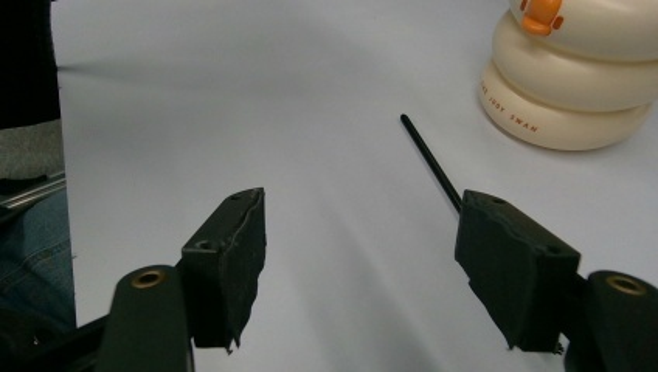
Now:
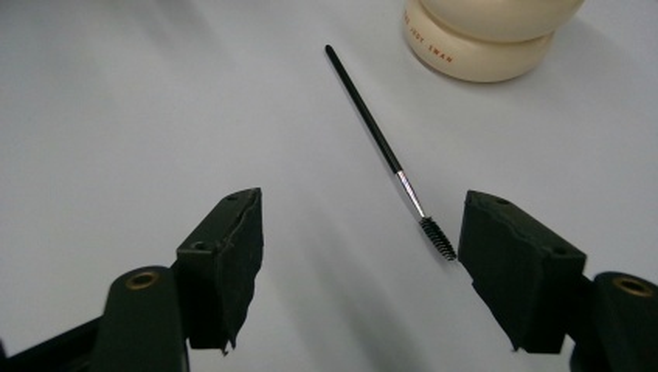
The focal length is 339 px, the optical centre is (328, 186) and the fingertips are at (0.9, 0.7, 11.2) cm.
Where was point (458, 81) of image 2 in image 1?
[543, 149]
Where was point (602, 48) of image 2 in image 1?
out of view
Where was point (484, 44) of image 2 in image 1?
[570, 113]
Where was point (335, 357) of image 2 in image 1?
out of view
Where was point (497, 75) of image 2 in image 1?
[584, 143]
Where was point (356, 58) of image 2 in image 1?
[432, 126]
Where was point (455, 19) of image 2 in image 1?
[537, 88]
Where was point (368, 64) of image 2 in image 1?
[445, 132]
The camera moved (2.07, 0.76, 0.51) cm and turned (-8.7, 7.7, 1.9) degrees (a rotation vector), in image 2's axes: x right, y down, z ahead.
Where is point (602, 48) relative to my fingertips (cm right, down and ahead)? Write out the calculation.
In image 1: out of view, so can't triangulate
Estimated depth ~ 25.0 cm
Right of the camera ~ 20.5 cm
Down from the camera ~ -10.3 cm
From the fingertips = (right, down, depth) - fingertips = (20.5, -10.3, 25.0) - (0.9, 0.7, 11.2) = (19.6, -11.0, 13.8) cm
Is that point where the fingertips would close? no
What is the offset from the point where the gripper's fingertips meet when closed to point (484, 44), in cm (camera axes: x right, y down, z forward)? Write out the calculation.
In image 1: (570, 113)
Lens distortion: small
Without the rotation = (570, 113) rotated by (8.7, -7.7, -1.9) degrees = (513, 58)
Shift in x = 513 - 484 = 29 px
Pixels from centre = 513 - 328 = 185 px
Depth = (focal length * move right - pixels from centre * move ahead) / shift = (339 * 2.07 - 185 * 0.51) / 29 = (701.73 - 94.35) / 29 = 607.38 / 29 = 20.9 cm
Right of the camera ~ 9.8 cm
Down from the camera ~ -8.9 cm
From the fingertips = (right, down, depth) - fingertips = (9.8, -8.9, 20.9) - (0.9, 0.7, 11.2) = (8.9, -9.6, 9.7) cm
Is that point where the fingertips would close? no
